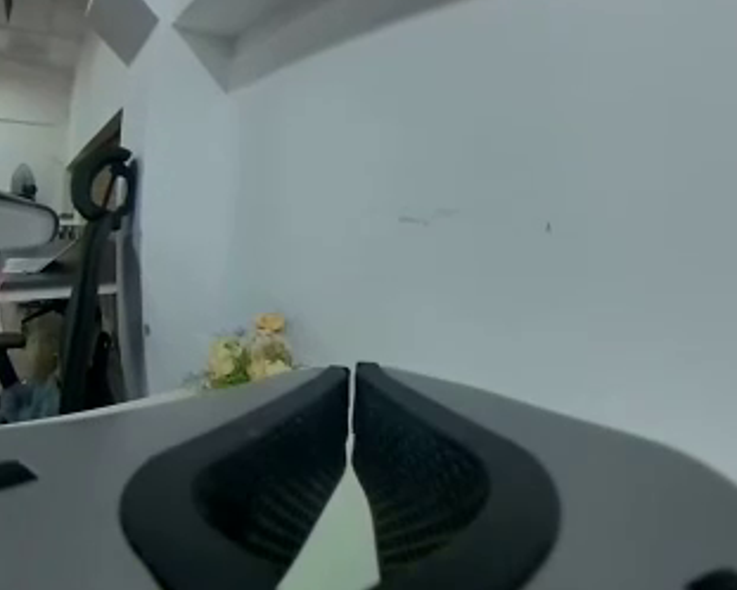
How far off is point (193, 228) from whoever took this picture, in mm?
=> about 800 mm
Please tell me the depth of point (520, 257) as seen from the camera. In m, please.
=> about 0.376 m
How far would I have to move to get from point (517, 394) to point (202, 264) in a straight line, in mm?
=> about 741 mm
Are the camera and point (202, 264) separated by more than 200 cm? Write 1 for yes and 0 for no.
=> 0
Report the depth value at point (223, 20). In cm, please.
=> about 61.8 cm
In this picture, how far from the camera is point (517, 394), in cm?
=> about 40.6 cm
